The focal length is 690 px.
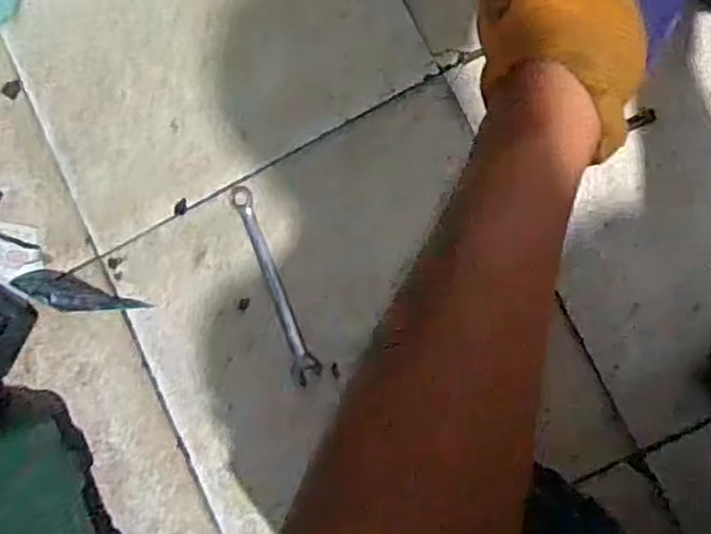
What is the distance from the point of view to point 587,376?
63.0 cm

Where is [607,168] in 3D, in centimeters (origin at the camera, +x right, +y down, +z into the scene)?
(23.7, -9.2, 61.6)

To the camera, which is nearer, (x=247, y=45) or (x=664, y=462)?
(x=664, y=462)

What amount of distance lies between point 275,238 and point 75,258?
0.702 ft

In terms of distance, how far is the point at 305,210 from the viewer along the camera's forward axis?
704 mm

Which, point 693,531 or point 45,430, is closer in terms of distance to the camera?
point 693,531

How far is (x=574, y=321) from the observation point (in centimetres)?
63.0

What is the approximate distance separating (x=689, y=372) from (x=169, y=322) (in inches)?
20.10

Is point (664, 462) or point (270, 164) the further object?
point (270, 164)

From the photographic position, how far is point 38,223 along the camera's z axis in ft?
2.576

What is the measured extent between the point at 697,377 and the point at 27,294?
0.660 m

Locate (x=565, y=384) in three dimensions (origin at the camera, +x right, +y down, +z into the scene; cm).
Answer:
(19.7, 10.7, 63.1)

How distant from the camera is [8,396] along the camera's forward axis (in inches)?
31.06

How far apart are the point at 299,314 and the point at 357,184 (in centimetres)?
13.9

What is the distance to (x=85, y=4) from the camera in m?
0.763

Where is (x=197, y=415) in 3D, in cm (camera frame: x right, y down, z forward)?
(-15.0, 14.3, 73.8)

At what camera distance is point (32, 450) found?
0.721m

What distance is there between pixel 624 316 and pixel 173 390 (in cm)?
44.9

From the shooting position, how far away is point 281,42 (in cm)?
70.1

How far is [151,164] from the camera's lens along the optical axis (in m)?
0.737

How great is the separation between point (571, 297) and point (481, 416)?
38.7 cm
